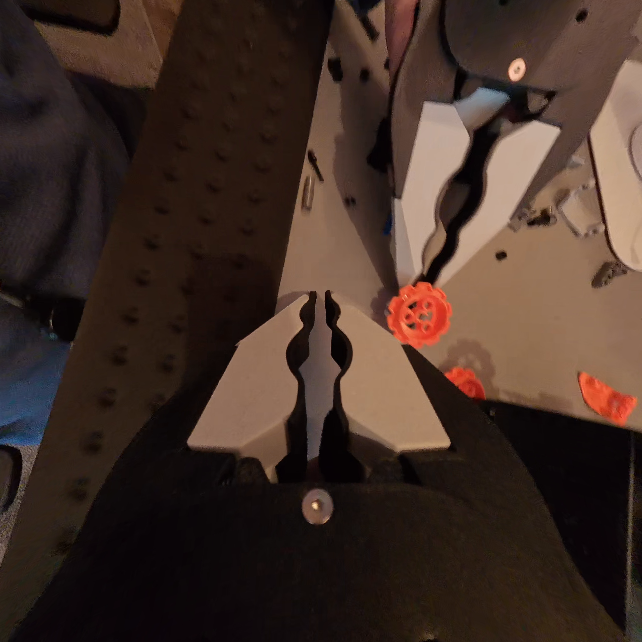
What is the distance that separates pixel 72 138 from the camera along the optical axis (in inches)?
6.89

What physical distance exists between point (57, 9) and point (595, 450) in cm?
63.2

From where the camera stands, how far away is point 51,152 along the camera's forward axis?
6.40 inches

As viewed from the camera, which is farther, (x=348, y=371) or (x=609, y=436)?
(x=609, y=436)

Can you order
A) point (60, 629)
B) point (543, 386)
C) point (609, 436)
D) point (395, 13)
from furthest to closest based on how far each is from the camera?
point (543, 386) > point (395, 13) > point (609, 436) > point (60, 629)

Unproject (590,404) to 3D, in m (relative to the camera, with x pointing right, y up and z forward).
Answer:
(0.213, -0.066, 0.213)

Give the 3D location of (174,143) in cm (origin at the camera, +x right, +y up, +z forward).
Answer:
(-8.8, 10.6, 16.2)

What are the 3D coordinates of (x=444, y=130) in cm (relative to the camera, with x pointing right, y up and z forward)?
(5.7, 8.8, 12.4)

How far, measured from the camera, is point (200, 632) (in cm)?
3.7

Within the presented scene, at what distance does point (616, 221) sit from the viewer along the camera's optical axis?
0.806 feet

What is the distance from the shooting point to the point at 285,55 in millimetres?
185

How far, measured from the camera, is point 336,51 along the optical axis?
8.57 inches

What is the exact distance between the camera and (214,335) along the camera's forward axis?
151mm

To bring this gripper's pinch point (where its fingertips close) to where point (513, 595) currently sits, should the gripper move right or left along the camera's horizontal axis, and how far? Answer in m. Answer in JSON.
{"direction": "right", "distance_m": 0.028}

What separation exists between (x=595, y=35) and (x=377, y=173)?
0.123 metres

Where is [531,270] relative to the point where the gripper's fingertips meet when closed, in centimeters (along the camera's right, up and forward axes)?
(17.4, 2.7, 7.2)

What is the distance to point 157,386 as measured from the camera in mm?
142

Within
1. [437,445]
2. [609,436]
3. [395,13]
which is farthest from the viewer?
[395,13]

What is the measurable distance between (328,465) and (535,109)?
0.695 feet

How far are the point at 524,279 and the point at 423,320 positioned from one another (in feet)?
0.404

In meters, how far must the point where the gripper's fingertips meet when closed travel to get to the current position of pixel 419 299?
0.060

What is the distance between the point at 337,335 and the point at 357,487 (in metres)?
0.057

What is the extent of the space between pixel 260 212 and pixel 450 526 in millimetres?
169

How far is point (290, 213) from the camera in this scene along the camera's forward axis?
0.182m

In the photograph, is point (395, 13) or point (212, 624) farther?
point (395, 13)

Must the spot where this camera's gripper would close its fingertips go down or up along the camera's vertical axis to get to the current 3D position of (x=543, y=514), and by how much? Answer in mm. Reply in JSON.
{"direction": "down", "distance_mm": 52}

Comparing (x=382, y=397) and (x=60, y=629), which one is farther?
(x=382, y=397)
